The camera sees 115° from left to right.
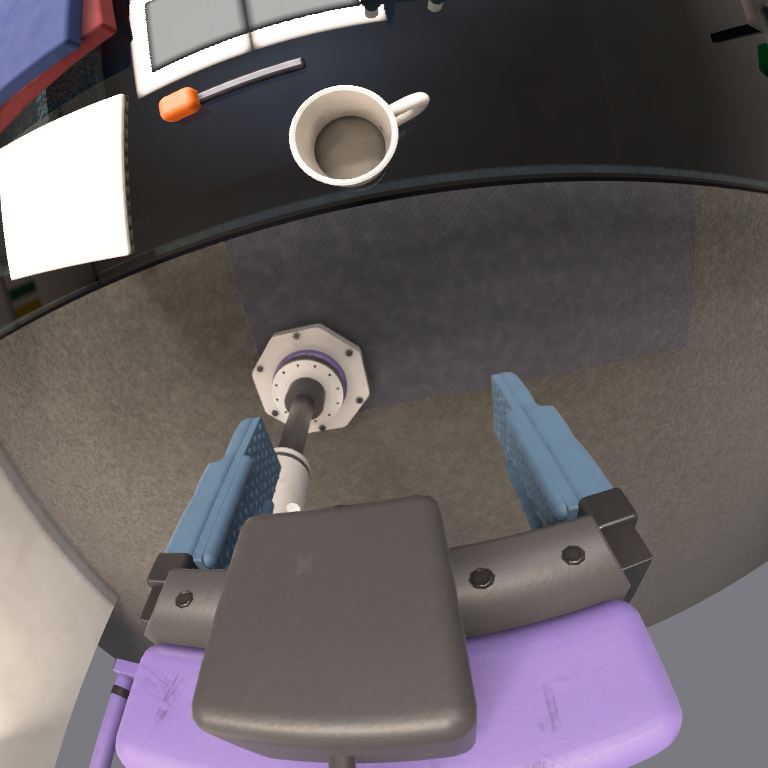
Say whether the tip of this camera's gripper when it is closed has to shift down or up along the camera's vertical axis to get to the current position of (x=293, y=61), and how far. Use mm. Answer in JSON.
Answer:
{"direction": "up", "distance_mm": 303}

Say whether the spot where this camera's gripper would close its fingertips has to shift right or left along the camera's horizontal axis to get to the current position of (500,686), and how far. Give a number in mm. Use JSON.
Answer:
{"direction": "right", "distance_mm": 19}

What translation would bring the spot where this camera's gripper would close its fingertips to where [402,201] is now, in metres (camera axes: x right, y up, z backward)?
(0.053, 0.521, -0.819)

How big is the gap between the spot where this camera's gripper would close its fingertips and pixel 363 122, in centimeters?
27.9

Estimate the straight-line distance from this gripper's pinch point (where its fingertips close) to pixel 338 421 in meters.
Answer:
1.108

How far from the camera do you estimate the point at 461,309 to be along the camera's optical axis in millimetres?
1126

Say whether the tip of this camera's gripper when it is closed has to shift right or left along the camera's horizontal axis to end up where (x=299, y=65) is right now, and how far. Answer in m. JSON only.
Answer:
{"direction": "left", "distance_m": 0.073}

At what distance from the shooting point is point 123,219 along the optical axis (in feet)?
1.005

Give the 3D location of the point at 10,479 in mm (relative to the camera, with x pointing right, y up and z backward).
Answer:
(-2085, -533, -1361)

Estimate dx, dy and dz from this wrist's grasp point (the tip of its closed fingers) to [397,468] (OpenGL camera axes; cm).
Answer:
(5.2, -29.9, -125.0)

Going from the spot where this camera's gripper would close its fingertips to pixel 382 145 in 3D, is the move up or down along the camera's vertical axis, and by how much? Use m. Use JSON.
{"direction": "up", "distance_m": 0.229}

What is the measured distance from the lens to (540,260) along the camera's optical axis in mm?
1056

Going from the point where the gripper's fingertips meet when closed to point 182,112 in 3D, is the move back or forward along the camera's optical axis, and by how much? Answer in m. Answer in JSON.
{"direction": "forward", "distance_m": 0.097}

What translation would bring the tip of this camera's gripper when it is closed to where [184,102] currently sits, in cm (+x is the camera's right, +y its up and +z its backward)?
(-17.7, 27.0, -8.8)

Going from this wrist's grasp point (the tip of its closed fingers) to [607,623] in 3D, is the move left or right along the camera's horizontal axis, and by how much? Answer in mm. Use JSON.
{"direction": "right", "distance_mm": 37}

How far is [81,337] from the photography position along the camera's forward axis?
44.02 inches

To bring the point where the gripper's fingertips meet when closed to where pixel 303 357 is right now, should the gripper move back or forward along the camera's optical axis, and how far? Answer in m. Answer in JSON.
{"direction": "forward", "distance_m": 0.936}

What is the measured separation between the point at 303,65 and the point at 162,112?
136 mm

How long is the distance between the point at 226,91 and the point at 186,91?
0.038 meters
